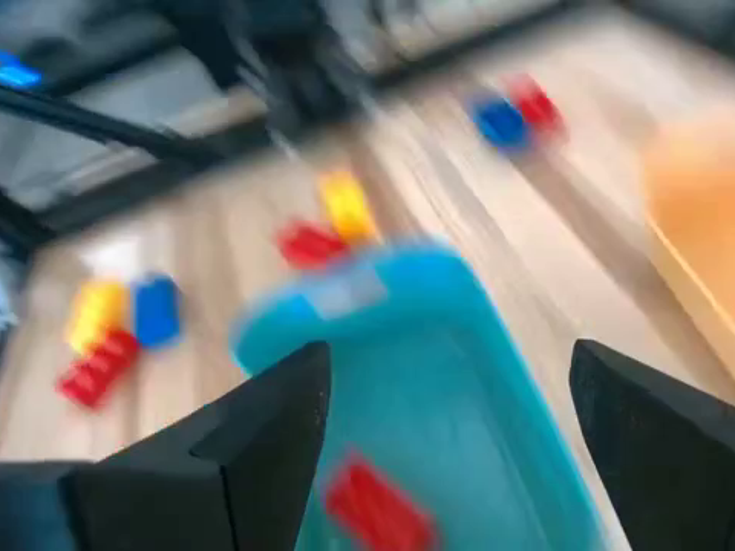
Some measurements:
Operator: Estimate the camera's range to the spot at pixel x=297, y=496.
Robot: The camera is 0.087 m from the spot at pixel x=297, y=496.
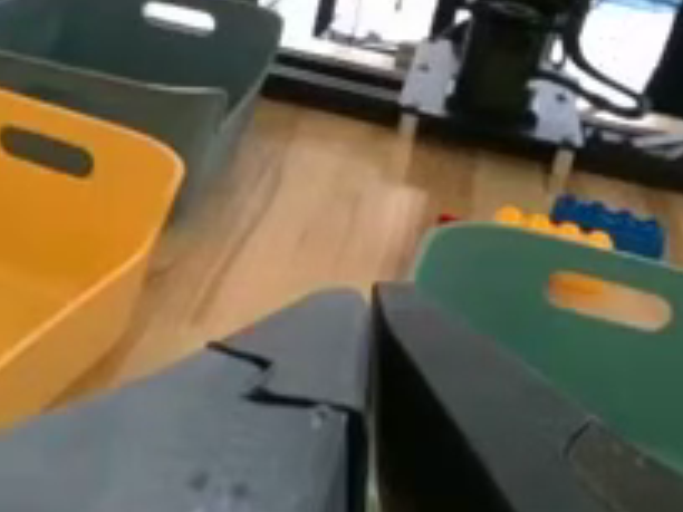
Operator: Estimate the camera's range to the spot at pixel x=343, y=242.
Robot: The camera is 0.571 m from the spot at pixel x=343, y=242.
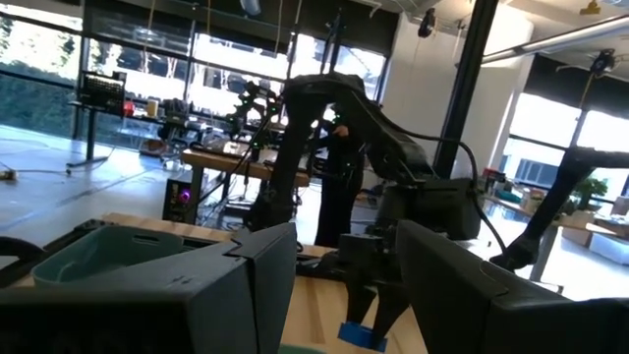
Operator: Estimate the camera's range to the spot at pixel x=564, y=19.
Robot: The camera is 3.368 m from the spot at pixel x=564, y=19.
